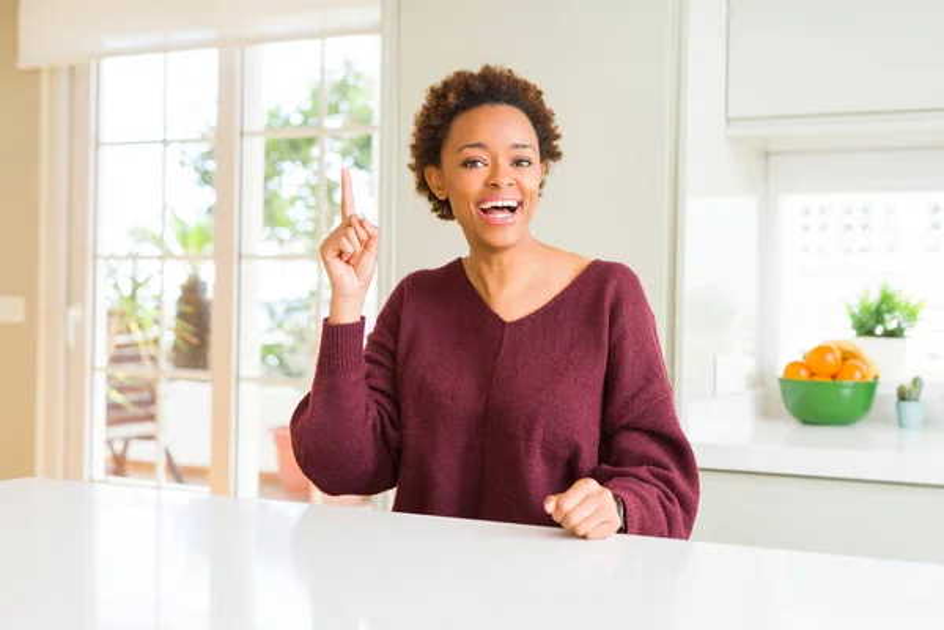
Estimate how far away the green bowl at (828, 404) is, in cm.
265.0
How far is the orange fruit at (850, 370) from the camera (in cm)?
267.0
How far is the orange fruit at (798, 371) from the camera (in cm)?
269.7
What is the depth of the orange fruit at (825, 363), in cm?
267.8
